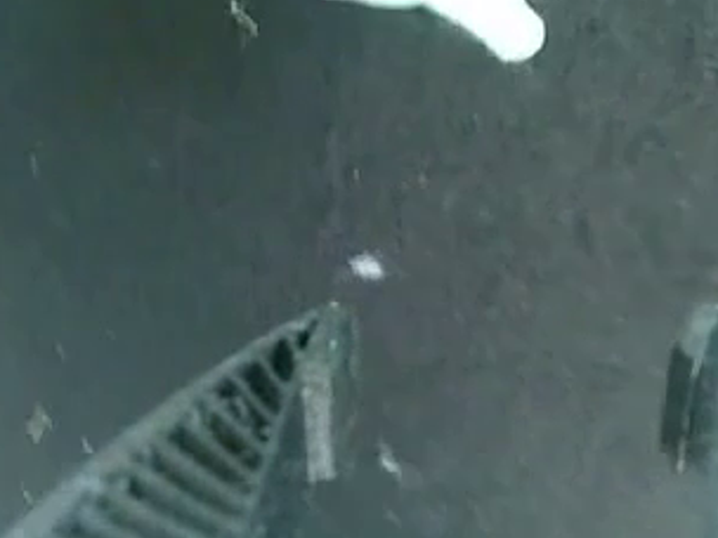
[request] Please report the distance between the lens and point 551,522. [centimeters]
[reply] 22.0 cm
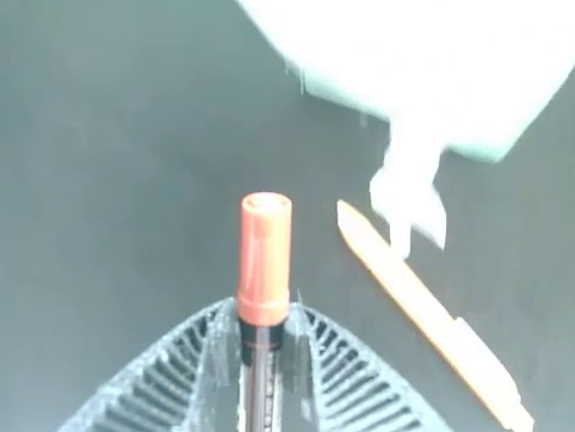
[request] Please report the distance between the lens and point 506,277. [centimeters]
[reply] 29.6 cm
